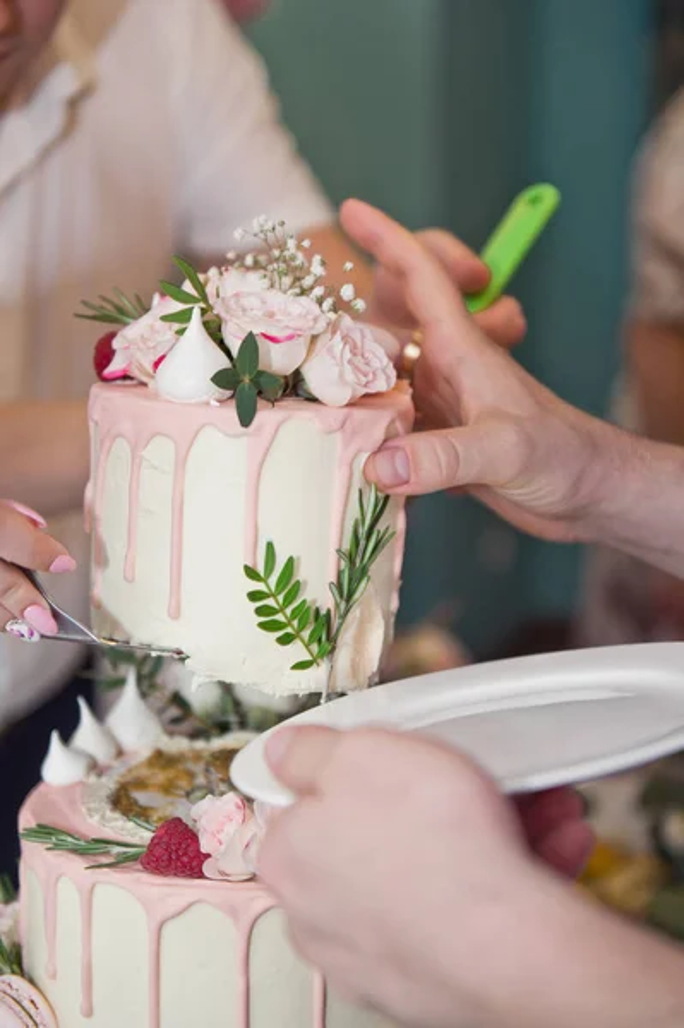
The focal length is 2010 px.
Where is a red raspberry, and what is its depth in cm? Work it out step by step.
Location: (174, 852)
Edge pixels: (153, 838), (201, 867)
Span in pixels = √((201 - 153)² + (867 - 838)²) = 56 px
Real span ≈ 2.5 cm
Distance from the camera = focal length · real span / span in pixels = 2010 · 2.5 / 56 = 89.7 cm
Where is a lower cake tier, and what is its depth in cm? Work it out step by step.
Location: (158, 943)
Edge pixels: (21, 888), (384, 1025)
Span in pixels = √((384 - 21)² + (1025 - 888)²) = 388 px
Real span ≈ 17.3 cm
Distance from the camera = focal length · real span / span in pixels = 2010 · 17.3 / 388 = 89.6 cm
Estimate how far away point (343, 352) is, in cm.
90.4
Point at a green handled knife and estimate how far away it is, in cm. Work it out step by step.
Location: (515, 240)
Edge pixels: (472, 312), (547, 185)
Span in pixels = √((547 - 472)² + (312 - 185)²) = 147 px
Real span ≈ 8.2 cm
Distance from the camera = focal length · real span / span in pixels = 2010 · 8.2 / 147 = 112.1 cm
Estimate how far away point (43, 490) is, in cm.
117.1
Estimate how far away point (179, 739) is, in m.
1.038
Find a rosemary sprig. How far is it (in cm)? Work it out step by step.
Location: (359, 555)
Edge pixels: (333, 646), (379, 494)
Span in pixels = √((379 - 333)² + (646 - 494)²) = 159 px
Real span ≈ 7.3 cm
Distance from the camera = focal length · real span / span in pixels = 2010 · 7.3 / 159 = 92.3 cm
